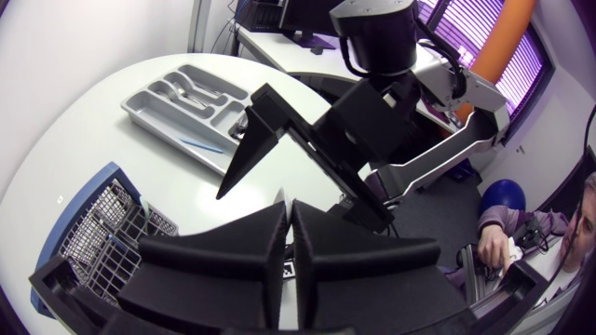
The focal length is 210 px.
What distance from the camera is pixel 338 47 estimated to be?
1.44 metres

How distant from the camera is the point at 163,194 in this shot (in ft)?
1.20

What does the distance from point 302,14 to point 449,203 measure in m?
2.31

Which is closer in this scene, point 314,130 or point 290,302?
point 314,130

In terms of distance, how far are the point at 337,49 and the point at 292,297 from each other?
1519 millimetres

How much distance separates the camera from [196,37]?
29.12 inches

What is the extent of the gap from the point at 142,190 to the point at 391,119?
1.454 ft

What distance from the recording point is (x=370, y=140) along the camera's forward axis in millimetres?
106

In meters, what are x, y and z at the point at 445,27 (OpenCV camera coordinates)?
(1.821, -1.452, 1.625)

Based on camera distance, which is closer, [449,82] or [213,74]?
[449,82]

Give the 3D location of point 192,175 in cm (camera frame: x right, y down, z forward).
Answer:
(-20.8, 5.0, 41.7)

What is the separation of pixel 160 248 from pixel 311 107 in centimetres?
72.7

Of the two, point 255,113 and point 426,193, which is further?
point 426,193

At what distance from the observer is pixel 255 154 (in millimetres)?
167

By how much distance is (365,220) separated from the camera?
0.16m

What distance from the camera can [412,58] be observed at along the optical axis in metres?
0.13

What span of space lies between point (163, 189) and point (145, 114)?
247 mm

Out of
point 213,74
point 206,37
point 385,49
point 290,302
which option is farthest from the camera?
point 206,37

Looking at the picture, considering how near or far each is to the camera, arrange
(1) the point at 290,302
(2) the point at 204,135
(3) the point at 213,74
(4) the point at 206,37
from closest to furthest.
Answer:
(1) the point at 290,302, (2) the point at 204,135, (3) the point at 213,74, (4) the point at 206,37

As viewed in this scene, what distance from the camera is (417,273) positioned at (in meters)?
0.04

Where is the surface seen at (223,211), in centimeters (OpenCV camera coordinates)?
(-12.8, 11.7, 39.0)

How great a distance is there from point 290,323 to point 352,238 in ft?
1.18

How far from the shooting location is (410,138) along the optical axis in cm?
174.1
